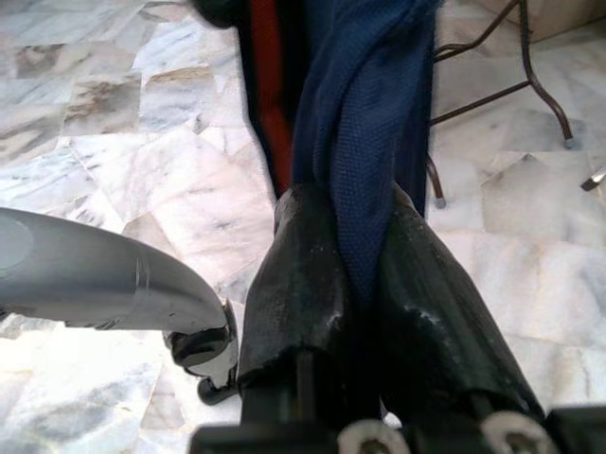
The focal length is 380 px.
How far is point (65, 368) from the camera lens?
889 mm

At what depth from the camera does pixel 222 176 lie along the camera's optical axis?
1.171 m

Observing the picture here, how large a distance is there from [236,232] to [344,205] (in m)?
0.996

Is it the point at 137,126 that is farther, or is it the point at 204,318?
the point at 137,126

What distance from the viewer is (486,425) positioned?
6.2 cm

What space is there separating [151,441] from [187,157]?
2.669 feet

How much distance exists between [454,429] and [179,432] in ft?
2.829

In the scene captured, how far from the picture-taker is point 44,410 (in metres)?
0.841

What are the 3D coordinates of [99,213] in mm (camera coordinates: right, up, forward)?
(-618, 25, 1140)

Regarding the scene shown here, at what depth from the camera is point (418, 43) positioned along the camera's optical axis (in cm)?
6.3

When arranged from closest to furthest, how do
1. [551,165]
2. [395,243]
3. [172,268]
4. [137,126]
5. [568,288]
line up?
[395,243]
[172,268]
[568,288]
[551,165]
[137,126]

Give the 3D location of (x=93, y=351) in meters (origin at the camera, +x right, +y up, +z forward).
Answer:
(-0.507, -0.312, 0.904)

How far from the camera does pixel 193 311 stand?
44.1 centimetres

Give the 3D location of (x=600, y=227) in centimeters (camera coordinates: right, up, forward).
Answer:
(71.8, -1.4, 91.3)

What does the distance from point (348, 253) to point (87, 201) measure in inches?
51.59

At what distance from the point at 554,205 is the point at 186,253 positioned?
0.963 meters

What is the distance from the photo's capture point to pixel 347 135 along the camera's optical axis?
6.2 cm

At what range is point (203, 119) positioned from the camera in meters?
1.349

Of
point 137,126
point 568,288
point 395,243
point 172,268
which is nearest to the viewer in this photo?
point 395,243

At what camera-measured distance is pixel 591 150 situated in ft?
3.436

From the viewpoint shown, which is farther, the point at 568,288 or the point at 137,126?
the point at 137,126

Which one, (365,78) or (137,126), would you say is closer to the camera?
(365,78)

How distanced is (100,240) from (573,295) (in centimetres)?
93.3
